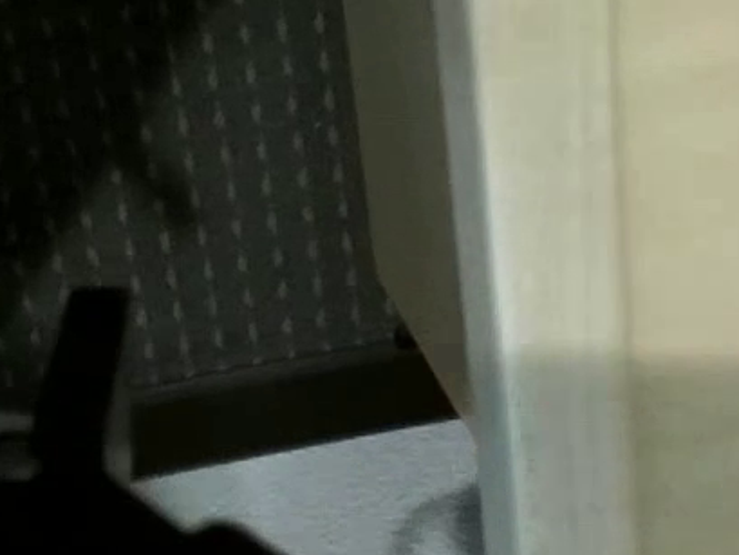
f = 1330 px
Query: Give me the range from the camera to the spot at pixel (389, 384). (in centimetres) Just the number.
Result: 97.1
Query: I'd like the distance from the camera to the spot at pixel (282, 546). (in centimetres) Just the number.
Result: 84.2
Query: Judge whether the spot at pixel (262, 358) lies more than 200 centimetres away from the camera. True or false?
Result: false
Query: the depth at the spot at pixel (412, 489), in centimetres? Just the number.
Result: 87.8
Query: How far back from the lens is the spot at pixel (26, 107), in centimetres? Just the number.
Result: 87.9
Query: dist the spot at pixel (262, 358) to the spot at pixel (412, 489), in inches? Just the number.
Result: 7.0
